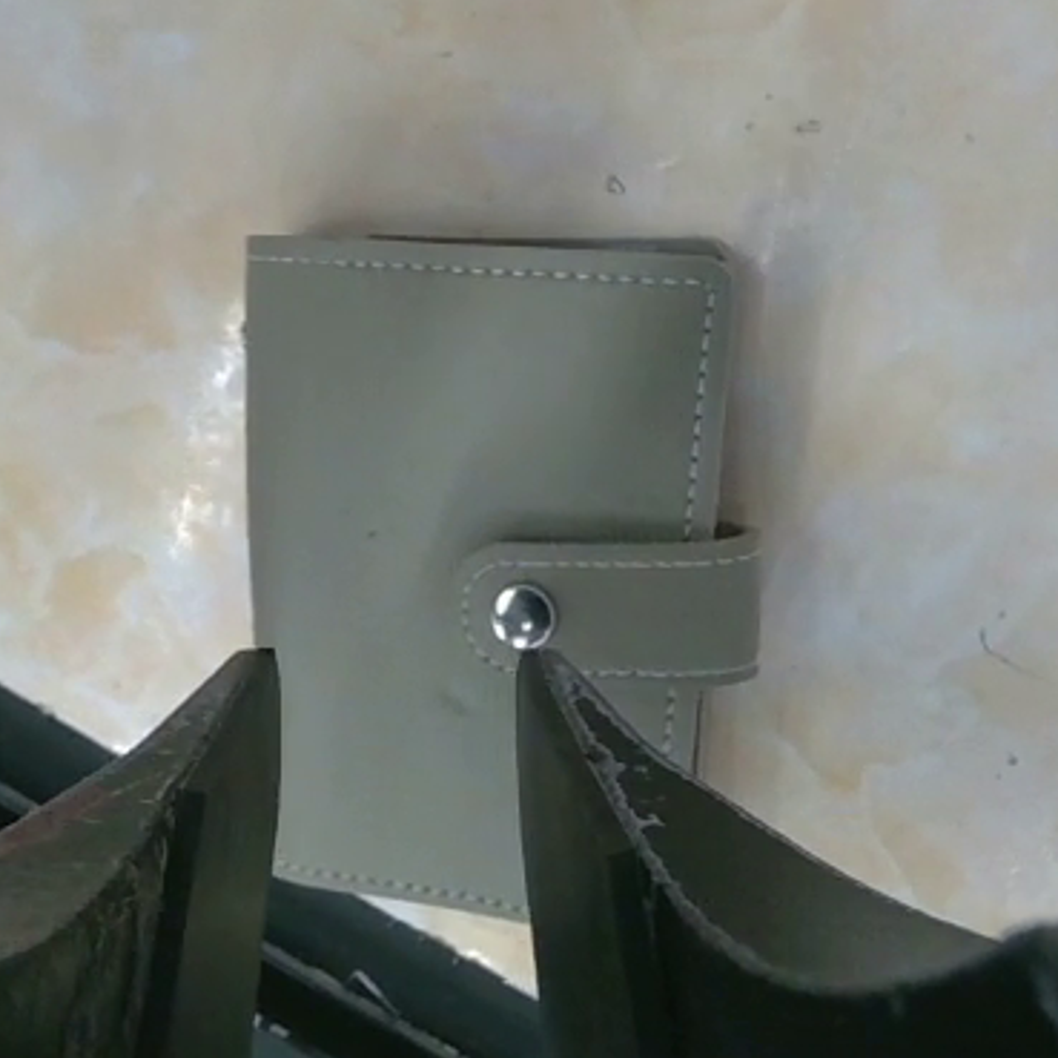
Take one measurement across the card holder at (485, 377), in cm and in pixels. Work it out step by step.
Real size ≈ 10.5 cm
Edges: (503, 245), (503, 913)
Size in pixels = 913 - 245 = 668 px
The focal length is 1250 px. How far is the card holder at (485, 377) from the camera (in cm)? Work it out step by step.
Distance = focal length · real size / size in pixels = 1250 · 10.5 / 668 = 19.6 cm
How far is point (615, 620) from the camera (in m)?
0.178
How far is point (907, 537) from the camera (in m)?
0.181
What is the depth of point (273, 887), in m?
0.240
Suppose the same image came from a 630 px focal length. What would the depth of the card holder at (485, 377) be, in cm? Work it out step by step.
Distance = focal length · real size / size in pixels = 630 · 10.5 / 668 = 9.9 cm
